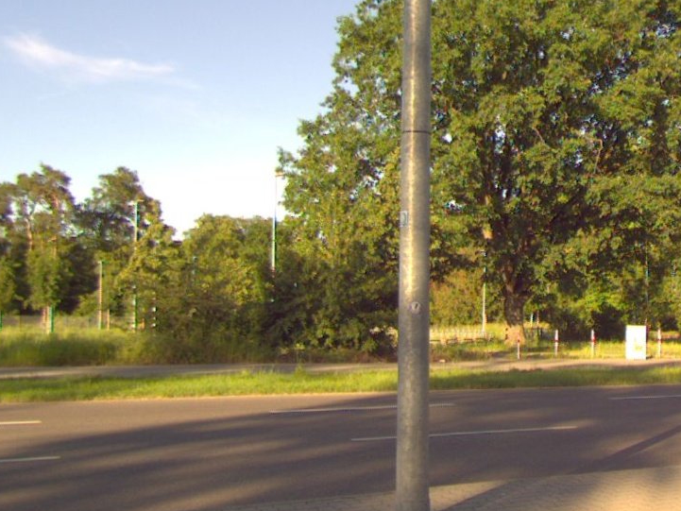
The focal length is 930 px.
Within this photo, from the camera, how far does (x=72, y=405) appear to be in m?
13.8

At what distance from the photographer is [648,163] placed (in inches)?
1522

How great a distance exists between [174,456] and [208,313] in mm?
18125

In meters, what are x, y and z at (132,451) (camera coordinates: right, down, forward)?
(-1.93, 1.78, 9.24)

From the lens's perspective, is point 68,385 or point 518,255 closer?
point 68,385

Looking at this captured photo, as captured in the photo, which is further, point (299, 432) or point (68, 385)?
point (68, 385)

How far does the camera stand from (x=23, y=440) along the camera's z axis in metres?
10.1

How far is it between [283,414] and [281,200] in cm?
3163

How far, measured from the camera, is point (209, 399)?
14.9 m

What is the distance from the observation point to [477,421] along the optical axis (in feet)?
37.3

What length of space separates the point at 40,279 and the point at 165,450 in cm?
6734

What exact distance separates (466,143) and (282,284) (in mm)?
11893

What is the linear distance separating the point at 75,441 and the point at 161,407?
3.47 metres

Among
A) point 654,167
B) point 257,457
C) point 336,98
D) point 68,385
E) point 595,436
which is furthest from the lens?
point 336,98

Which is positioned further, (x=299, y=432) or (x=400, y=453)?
(x=299, y=432)

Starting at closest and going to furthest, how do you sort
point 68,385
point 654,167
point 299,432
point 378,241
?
point 299,432, point 68,385, point 378,241, point 654,167

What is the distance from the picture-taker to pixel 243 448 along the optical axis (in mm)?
9329

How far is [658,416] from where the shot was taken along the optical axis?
10.7 feet

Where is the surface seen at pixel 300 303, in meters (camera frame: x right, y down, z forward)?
(-1.07, 1.35, 27.32)

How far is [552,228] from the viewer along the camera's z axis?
45.6m

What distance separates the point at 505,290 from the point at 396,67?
39199 millimetres

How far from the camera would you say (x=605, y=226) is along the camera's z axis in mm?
40851

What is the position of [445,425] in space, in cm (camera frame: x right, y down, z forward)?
(123, 192, 1085)
